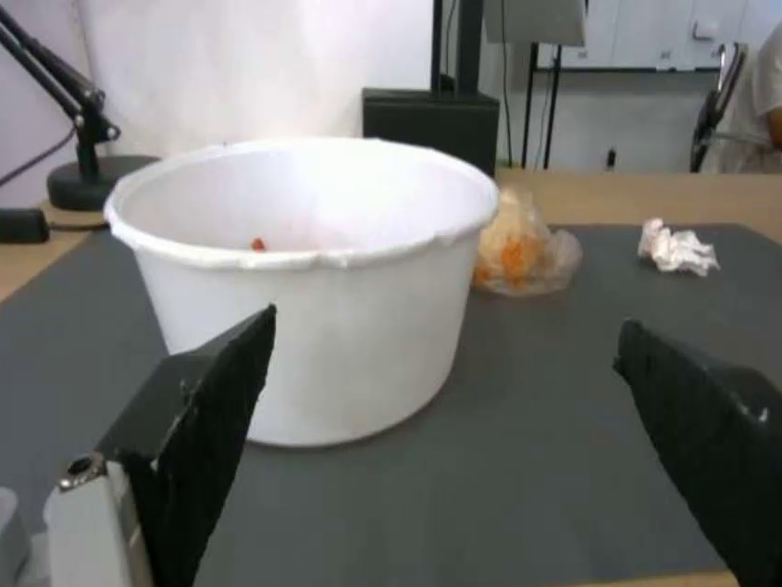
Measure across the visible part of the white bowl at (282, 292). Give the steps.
Actual size ≈ 16.8 cm
Opposite edges: (149, 292), (467, 292)
Size in pixels = 467 − 149 = 318 px
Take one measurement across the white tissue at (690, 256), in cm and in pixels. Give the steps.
Actual size ≈ 8.2 cm
Opposite edges: (640, 237), (719, 267)
Size in pixels = √((719 − 640)² + (267 − 237)²) = 85 px
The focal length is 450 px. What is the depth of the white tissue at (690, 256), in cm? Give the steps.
Depth = focal length × actual size / size in pixels = 450 × 8.2 / 85 = 43.4 cm
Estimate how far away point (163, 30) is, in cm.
68.1
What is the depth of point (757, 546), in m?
0.081
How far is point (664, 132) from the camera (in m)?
2.920
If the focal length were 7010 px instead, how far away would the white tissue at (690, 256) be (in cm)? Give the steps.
Depth = focal length × actual size / size in pixels = 7010 × 8.2 / 85 = 676.3 cm
